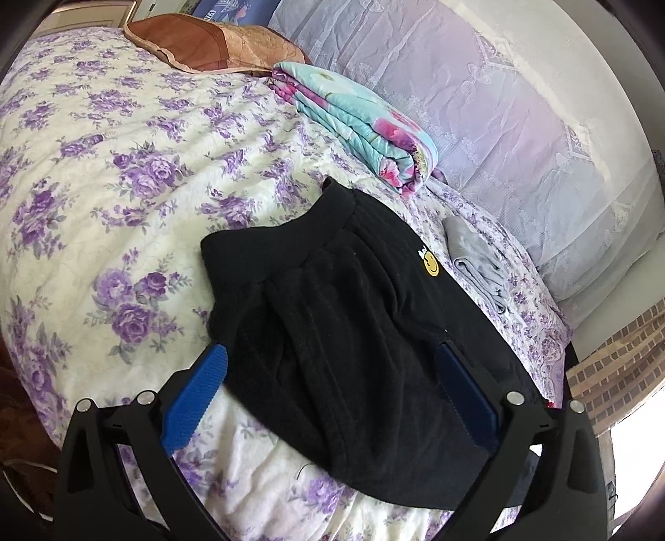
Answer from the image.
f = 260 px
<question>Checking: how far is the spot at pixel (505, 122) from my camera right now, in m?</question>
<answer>Close to 0.620 m.</answer>
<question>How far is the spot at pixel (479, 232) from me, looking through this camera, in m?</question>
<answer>It's 0.737 m away.</answer>
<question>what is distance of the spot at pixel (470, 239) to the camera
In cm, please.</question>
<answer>The spot at pixel (470, 239) sits about 58.0 cm away.</answer>
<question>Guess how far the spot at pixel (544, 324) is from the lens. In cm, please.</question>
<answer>70.3 cm, roughly.</answer>
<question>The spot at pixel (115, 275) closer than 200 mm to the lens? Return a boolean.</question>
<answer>true</answer>
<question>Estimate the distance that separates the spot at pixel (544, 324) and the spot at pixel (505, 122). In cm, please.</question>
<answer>Just about 75.2 cm.</answer>
